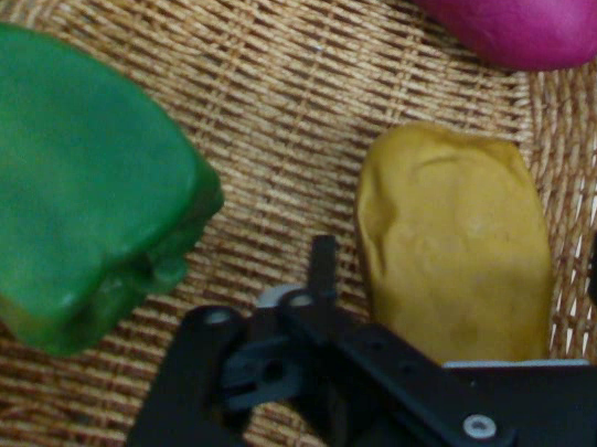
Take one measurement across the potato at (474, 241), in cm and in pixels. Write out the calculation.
True size ≈ 5.1 cm
Edges: (360, 245), (547, 239)
Size in pixels = √((547 − 360)² + (245 − 239)²) = 187 px
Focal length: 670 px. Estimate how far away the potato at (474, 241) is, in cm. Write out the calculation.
Depth = focal length × true size ÷ size in pixels = 670 × 5.1 ÷ 187 = 18.3 cm
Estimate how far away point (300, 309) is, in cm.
13.9
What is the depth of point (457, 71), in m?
0.251
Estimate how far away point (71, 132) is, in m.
0.162
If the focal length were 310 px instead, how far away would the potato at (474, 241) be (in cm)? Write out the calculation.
Depth = focal length × true size ÷ size in pixels = 310 × 5.1 ÷ 187 = 8.5 cm
